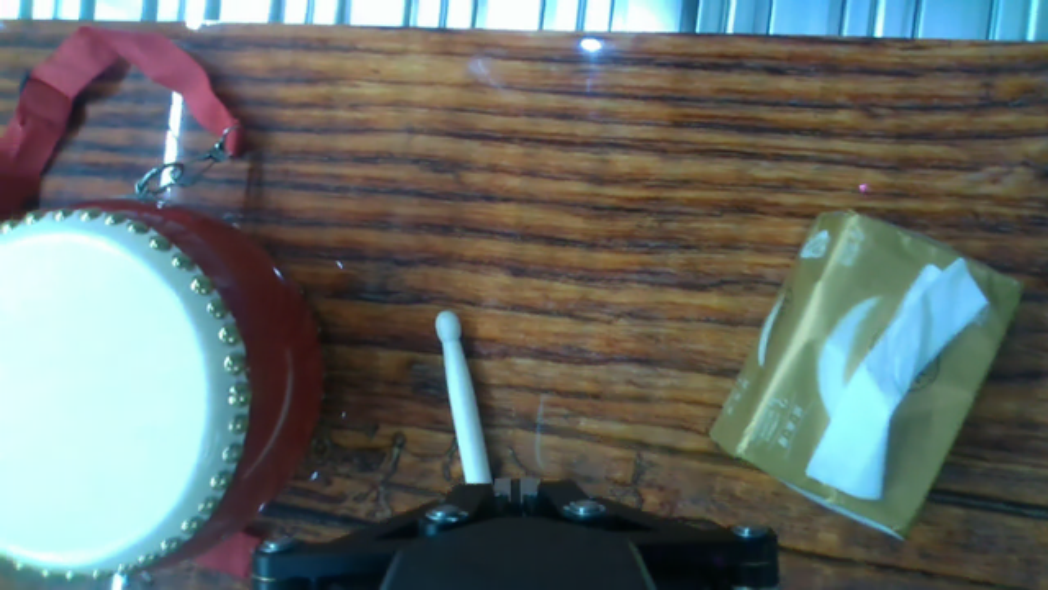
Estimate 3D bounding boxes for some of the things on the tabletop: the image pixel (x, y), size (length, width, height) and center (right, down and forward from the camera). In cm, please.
gold tissue pack: [862, 377]; [13.4, 9.6, 7.2]; [16.6, 3.5, 36.9] cm

